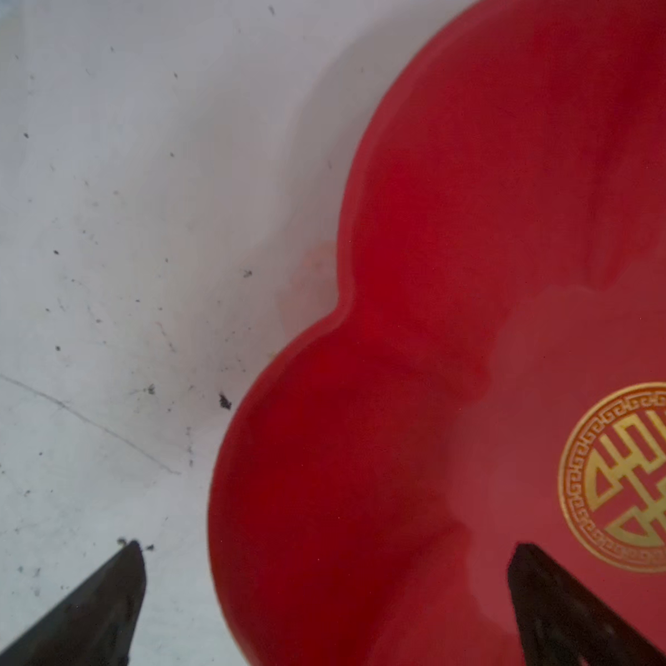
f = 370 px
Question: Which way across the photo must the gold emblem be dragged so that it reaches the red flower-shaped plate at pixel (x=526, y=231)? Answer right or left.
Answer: left

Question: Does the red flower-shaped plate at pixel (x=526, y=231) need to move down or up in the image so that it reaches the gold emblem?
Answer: down

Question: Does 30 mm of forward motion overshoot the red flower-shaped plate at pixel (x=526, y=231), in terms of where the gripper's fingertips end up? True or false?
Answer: false

